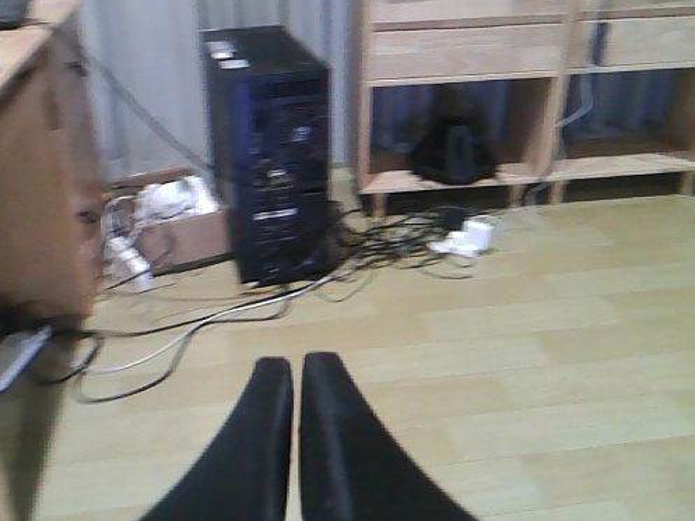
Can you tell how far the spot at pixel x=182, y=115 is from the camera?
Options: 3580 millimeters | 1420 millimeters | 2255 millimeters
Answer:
2255 millimeters
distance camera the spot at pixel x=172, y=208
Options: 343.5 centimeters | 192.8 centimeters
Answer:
192.8 centimeters
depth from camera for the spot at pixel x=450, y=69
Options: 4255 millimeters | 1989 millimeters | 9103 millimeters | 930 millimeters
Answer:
1989 millimeters
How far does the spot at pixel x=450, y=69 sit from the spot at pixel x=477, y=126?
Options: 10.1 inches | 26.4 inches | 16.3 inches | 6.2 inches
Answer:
16.3 inches
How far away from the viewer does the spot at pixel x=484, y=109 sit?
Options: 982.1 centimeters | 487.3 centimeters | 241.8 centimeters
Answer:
241.8 centimeters
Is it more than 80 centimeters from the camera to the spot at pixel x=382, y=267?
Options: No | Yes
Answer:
Yes
